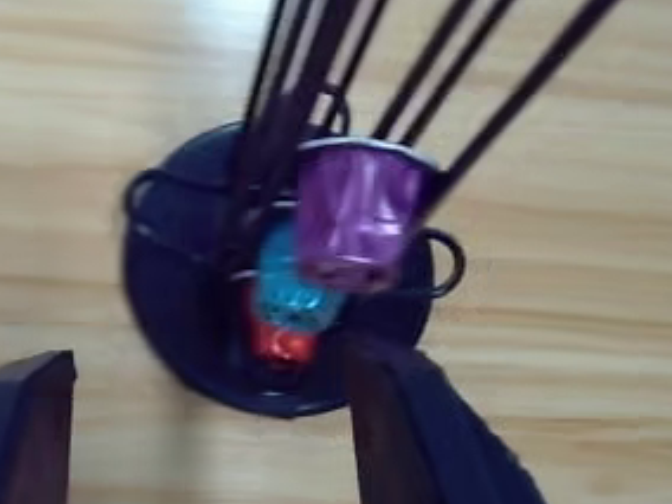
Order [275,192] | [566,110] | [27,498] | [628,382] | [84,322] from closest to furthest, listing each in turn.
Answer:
[27,498]
[275,192]
[84,322]
[628,382]
[566,110]

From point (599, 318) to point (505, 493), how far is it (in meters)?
0.22

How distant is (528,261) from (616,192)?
52mm

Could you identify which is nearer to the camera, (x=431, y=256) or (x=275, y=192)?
(x=275, y=192)

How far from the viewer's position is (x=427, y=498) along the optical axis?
76 millimetres

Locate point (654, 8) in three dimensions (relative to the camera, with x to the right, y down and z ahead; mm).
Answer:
(134, -102, 359)

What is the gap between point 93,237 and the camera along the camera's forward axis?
24.2 centimetres

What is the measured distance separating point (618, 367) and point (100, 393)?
19.0 centimetres

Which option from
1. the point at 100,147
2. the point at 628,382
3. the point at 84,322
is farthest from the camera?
the point at 628,382

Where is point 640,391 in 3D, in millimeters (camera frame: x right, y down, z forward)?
(111, 53, 279)

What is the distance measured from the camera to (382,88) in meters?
0.30

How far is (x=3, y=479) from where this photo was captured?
68 millimetres

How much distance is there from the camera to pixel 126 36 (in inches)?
11.00

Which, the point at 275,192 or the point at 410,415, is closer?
the point at 410,415

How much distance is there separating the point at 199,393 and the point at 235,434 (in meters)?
0.02

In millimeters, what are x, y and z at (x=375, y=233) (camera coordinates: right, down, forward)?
(8, -4, 152)

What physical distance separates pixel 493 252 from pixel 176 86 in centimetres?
13.5

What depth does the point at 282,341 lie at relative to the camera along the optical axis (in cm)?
20.5

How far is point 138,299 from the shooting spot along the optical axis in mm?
229

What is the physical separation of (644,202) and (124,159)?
0.675 feet

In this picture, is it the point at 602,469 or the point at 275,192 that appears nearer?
the point at 275,192

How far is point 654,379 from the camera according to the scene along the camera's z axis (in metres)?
0.28

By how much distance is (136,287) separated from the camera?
0.755ft
